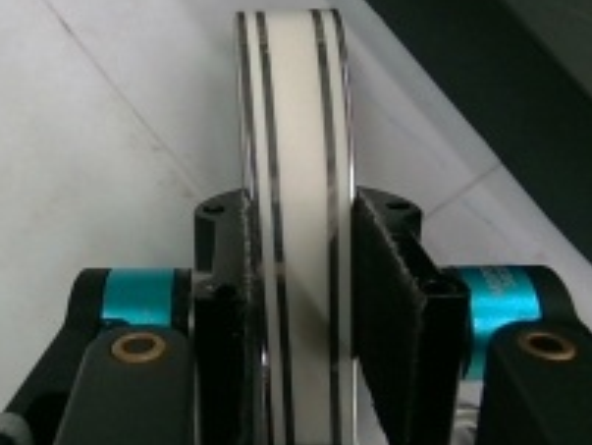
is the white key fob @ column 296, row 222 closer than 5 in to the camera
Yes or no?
Yes
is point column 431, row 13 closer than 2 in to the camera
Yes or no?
No
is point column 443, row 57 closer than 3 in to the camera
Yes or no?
No
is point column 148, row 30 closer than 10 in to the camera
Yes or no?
Yes
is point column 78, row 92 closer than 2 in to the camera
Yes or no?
No
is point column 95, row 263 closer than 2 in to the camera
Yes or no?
No
